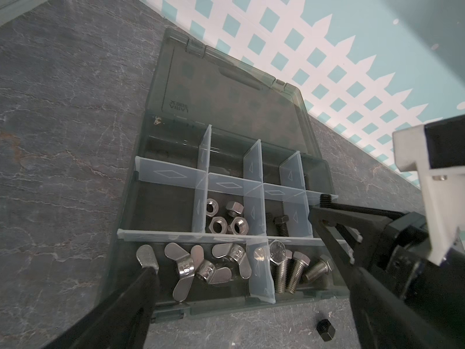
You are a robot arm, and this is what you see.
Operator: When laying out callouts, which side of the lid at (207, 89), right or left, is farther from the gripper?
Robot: Left.
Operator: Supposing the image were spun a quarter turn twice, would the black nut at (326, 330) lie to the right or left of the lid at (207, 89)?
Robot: Left.
